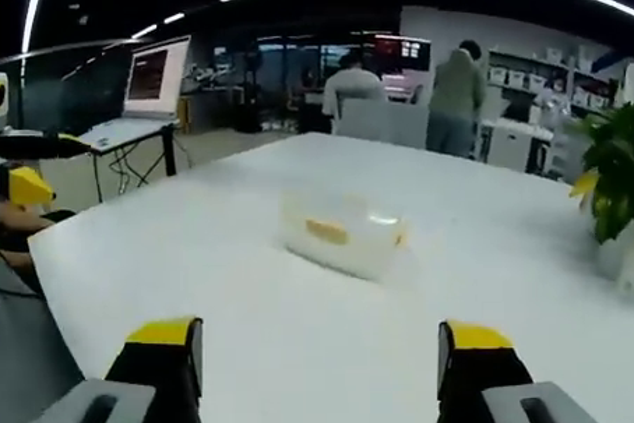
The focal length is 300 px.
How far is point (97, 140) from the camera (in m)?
0.619
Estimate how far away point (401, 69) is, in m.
3.138
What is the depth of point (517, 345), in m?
0.260
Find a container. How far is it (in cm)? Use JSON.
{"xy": [341, 232], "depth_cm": 38.9}
